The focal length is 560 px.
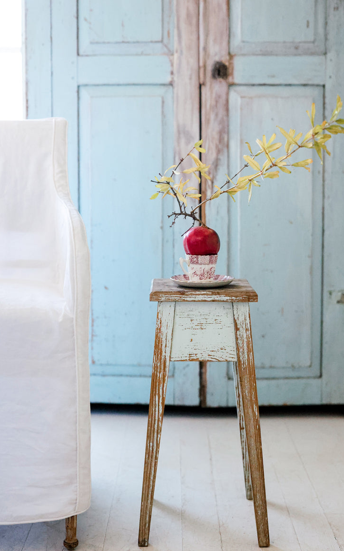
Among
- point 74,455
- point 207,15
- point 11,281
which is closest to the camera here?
point 74,455

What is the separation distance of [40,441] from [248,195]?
1.22 meters

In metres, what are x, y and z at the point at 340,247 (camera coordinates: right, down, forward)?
(0.63, -0.10, 2.10)

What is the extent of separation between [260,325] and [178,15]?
1178 millimetres

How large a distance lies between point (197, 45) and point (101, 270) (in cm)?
90

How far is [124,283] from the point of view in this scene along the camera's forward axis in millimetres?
2128

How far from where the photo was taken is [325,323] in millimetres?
2117

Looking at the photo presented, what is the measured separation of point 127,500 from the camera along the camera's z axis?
1.44 m

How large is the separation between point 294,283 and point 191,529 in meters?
1.07

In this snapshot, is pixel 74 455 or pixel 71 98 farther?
pixel 71 98

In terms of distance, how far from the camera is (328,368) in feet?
6.97

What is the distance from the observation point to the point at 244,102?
6.77 ft

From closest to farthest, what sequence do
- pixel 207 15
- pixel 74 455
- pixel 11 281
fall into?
1. pixel 74 455
2. pixel 11 281
3. pixel 207 15

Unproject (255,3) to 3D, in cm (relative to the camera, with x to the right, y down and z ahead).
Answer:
(30, -98, 203)

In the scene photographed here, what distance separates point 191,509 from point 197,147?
0.89 m

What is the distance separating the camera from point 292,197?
2.09 meters

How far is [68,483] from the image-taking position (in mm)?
1187

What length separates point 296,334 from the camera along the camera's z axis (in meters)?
2.12

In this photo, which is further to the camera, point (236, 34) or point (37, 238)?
point (236, 34)

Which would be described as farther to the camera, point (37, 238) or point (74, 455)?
point (37, 238)

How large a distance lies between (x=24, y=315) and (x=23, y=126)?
669 millimetres

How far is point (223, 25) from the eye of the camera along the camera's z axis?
204 cm

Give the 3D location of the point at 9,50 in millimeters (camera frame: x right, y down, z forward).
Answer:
(-655, -906, 2269)
